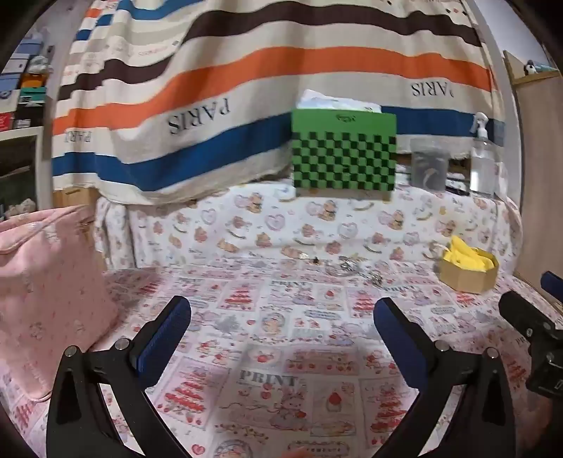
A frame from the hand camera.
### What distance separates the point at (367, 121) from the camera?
29 centimeters

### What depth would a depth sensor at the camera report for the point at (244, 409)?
13 centimeters

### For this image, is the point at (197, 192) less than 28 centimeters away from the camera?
no

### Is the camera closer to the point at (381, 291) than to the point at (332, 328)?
no

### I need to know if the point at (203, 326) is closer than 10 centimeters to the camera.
no

